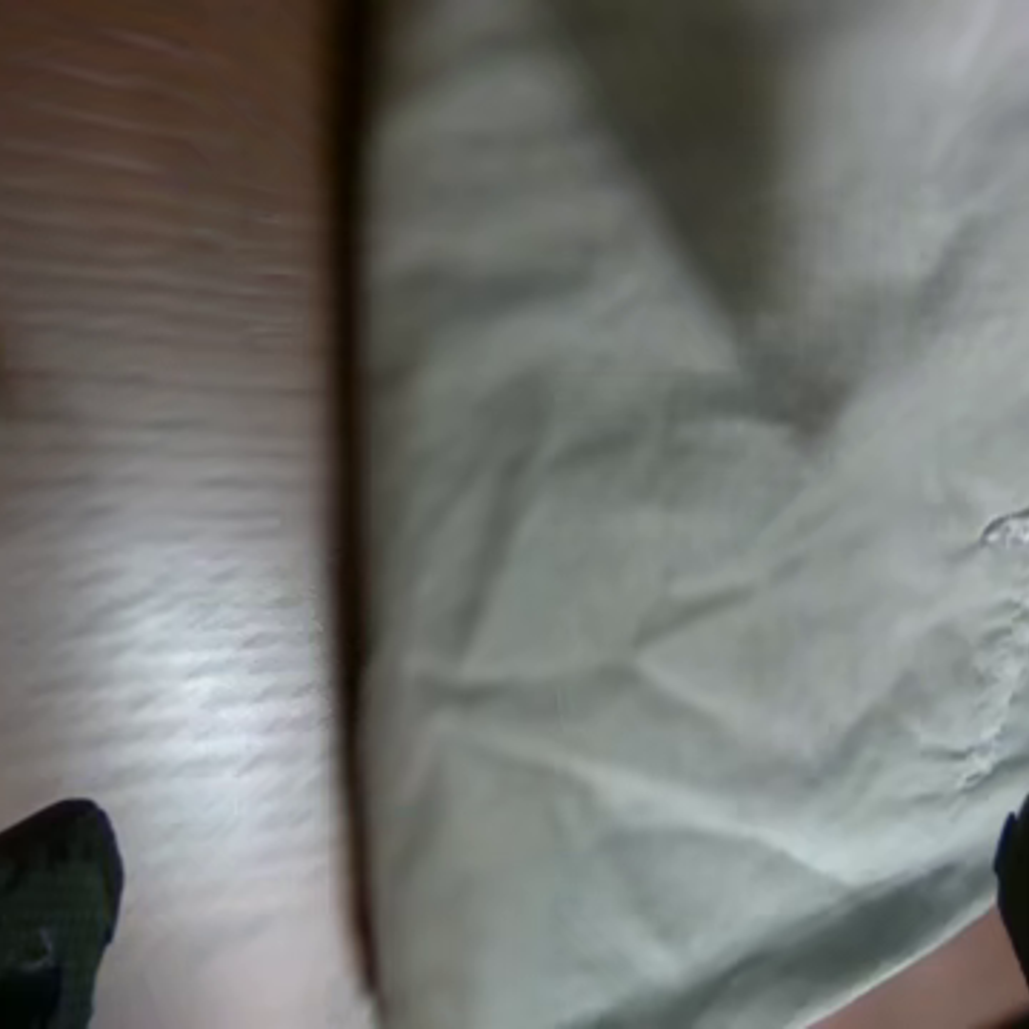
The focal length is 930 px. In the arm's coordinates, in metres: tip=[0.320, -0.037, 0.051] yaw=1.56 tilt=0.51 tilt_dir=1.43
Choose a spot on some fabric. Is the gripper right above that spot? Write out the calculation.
Fabric: at (893, 295)
Where the gripper would land: (352, 551)
Offset right in the picture ≈ 0.101 m
Offset up in the picture ≈ 0.029 m
Picture right, in the arm's axes = (cos(yaw), sin(yaw)) = (cos(1.56), sin(1.56)) = (0.011, 1.000)
Picture up, in the arm's axes = (-sin(yaw), cos(yaw)) = (-1.000, 0.011)
Move = offset right * picture right + offset up * picture up = 0.101 * (0.011, 1.000) + 0.029 * (-1.000, 0.011) = (-0.028, 0.101) m
New position = tip + move = (0.320, -0.037) + (-0.028, 0.101) = (0.292, 0.064) m
Length of the move = sqrt((-0.028)^2 + 0.101^2) = 0.105 m
Lined up (within 0.02 m)? 0.105 >= 0.02, so no
